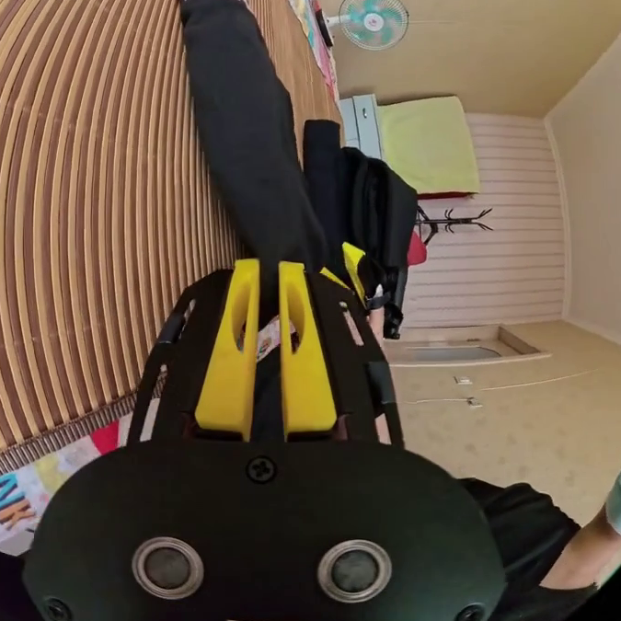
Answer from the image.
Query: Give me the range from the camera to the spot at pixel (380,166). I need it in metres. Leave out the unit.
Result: 0.575
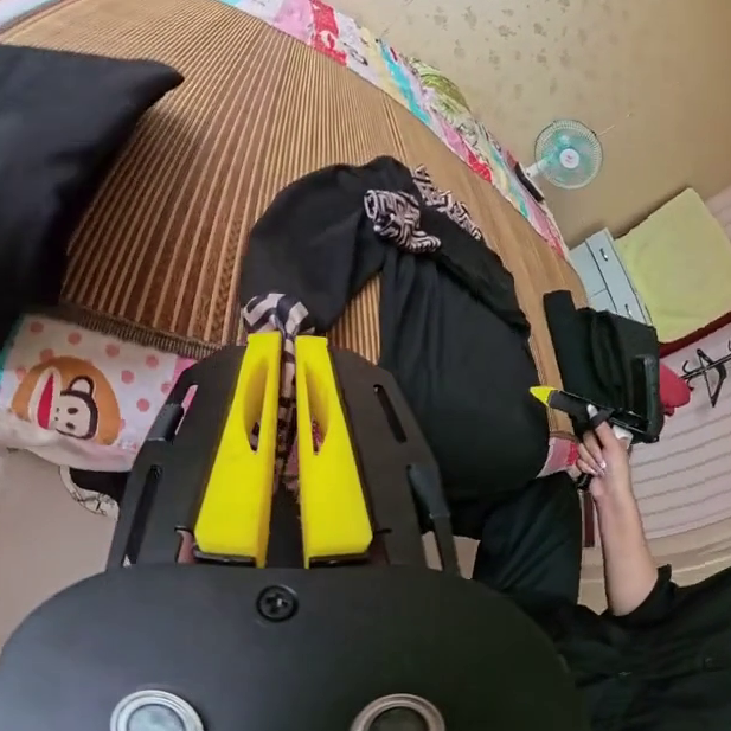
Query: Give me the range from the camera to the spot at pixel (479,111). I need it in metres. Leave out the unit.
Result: 1.829
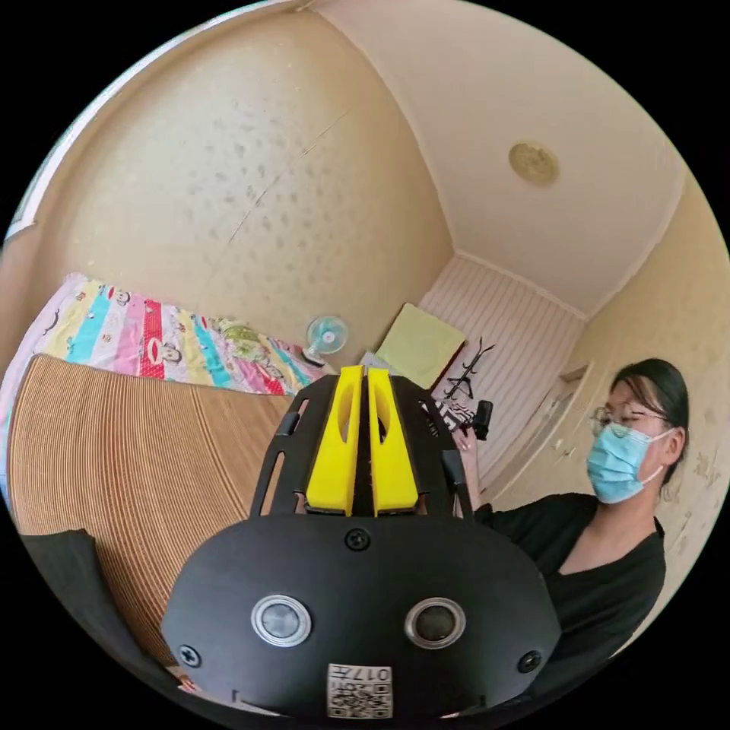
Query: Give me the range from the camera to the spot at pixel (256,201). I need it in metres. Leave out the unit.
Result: 1.273
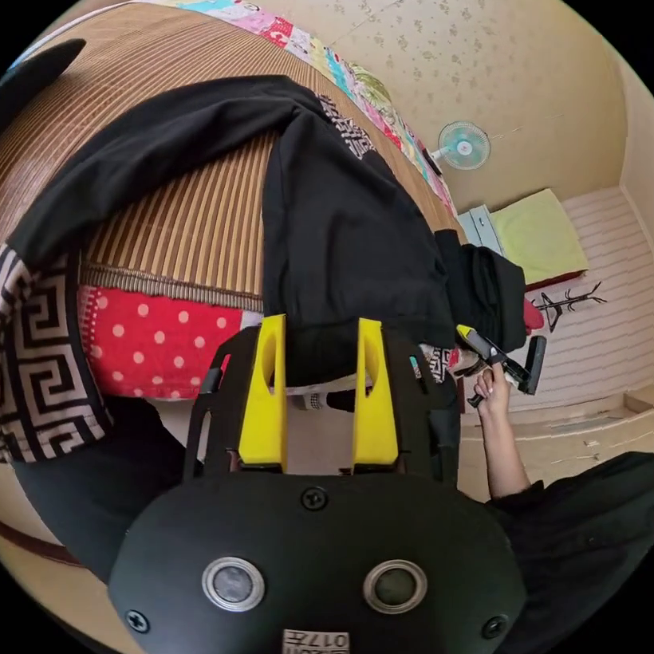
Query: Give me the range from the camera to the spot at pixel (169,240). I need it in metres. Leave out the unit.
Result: 0.178
